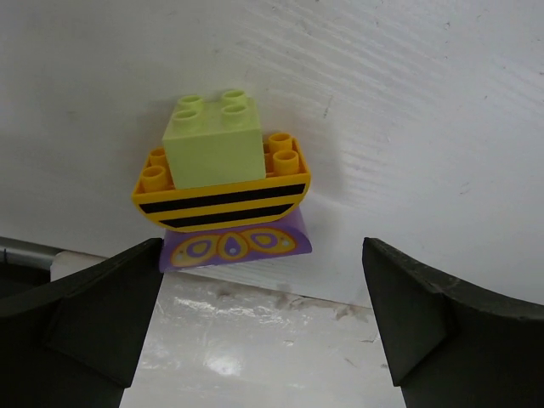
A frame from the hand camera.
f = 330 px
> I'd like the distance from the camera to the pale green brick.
10.6 centimeters.
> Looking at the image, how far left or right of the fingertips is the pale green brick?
1.4 centimeters left.
